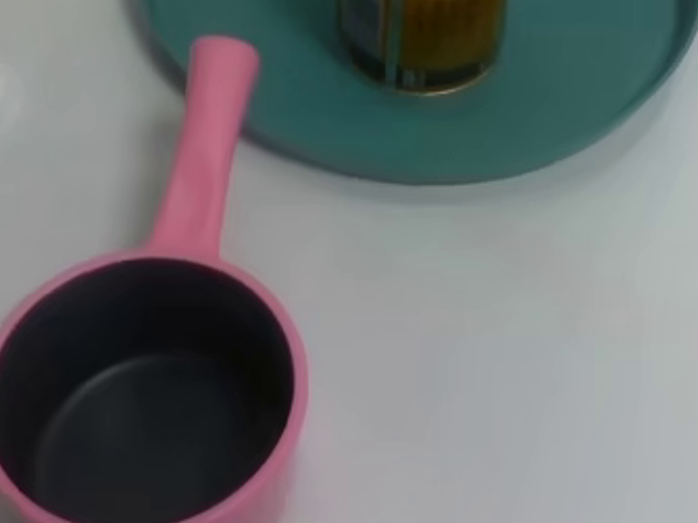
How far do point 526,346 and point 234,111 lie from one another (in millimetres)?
123

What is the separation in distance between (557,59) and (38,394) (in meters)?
0.23

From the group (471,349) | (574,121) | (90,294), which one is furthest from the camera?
(574,121)

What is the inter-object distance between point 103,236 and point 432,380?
12.2cm

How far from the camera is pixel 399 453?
1.286ft

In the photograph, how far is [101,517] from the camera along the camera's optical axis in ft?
1.23

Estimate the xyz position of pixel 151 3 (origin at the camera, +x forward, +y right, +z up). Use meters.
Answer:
(0.481, -0.075, 0.099)

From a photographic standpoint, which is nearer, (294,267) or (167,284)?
(167,284)

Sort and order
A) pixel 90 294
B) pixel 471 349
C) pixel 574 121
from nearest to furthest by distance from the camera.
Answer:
pixel 90 294
pixel 471 349
pixel 574 121

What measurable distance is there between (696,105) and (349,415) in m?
0.19

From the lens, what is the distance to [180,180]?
0.38 metres

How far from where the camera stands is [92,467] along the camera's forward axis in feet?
1.25

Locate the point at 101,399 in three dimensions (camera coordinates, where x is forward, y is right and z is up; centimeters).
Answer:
(39.3, -7.6, -4.2)

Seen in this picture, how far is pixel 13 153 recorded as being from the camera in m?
0.45

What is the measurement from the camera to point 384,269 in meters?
0.43

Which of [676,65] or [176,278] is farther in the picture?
[676,65]

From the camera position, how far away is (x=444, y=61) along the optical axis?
1.480 feet

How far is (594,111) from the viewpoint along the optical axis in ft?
1.52

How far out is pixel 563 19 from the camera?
490 mm

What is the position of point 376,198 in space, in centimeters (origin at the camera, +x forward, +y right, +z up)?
(44.4, 1.0, 2.2)

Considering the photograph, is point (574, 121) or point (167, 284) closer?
point (167, 284)

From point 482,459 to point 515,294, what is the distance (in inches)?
2.42

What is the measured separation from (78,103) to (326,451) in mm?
164
